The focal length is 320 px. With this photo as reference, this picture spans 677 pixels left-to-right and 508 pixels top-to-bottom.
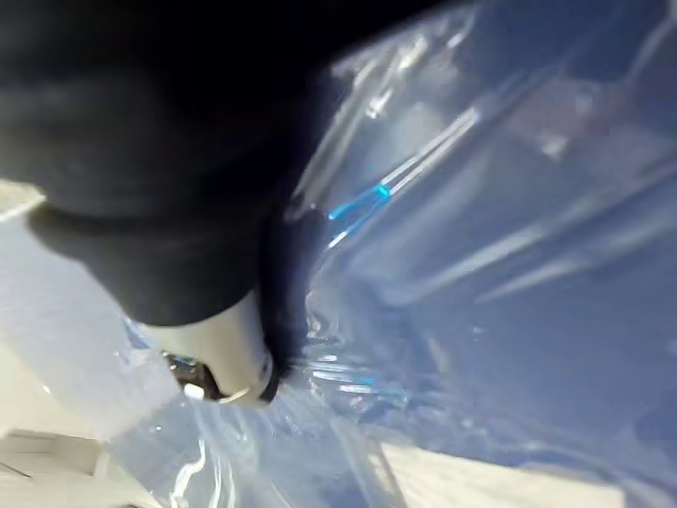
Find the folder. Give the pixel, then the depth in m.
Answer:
[508, 265], 0.130 m

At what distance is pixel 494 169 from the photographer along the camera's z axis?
0.388ft

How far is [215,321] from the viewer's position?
167mm

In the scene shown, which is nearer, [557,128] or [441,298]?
[557,128]

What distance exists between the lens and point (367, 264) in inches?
6.06

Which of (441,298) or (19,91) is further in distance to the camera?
(441,298)

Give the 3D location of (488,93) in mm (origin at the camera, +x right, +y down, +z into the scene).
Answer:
(55, -59, 110)

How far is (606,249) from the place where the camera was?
117mm

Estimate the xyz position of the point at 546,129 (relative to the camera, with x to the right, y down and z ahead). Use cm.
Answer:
(7.3, -4.6, 10.7)

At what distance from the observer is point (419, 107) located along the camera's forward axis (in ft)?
0.390

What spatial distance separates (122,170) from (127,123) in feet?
0.057

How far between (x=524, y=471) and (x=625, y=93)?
0.184 meters

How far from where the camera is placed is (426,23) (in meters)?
0.107

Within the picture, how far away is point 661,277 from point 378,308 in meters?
0.108

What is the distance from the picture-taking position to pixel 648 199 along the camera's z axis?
10.6 cm

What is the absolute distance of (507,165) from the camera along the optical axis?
0.116m

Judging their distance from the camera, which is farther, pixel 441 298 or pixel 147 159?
pixel 441 298

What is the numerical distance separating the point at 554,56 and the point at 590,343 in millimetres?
110
